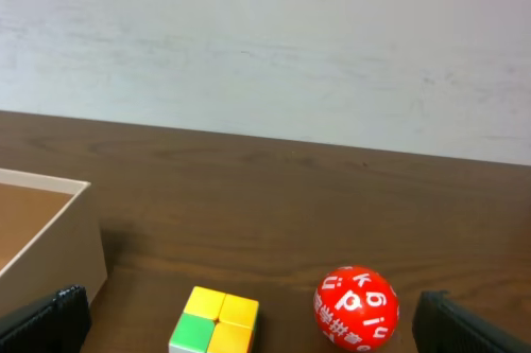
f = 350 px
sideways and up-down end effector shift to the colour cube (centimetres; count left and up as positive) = [2.1, -10.4]
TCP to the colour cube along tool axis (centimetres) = 8.6
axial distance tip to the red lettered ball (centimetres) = 11.2
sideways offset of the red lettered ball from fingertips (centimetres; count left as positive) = -7.7
